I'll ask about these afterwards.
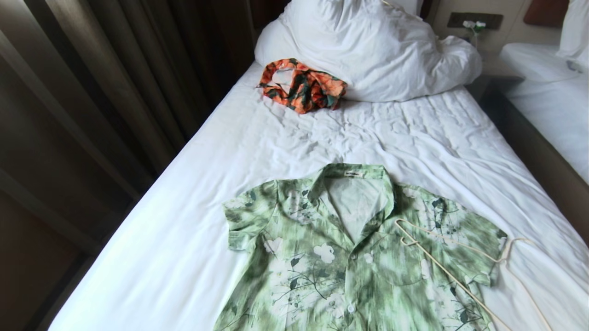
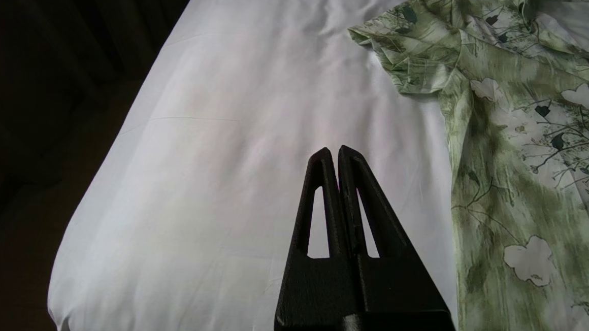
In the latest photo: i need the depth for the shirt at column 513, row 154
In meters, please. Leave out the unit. 0.342
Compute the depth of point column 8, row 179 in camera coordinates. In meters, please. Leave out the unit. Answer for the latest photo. 0.956
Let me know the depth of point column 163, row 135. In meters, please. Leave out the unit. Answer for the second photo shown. 0.331
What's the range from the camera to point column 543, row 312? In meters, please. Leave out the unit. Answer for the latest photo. 0.253
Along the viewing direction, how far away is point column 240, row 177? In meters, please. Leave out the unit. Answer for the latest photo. 0.307
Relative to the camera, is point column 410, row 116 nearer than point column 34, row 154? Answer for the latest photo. yes
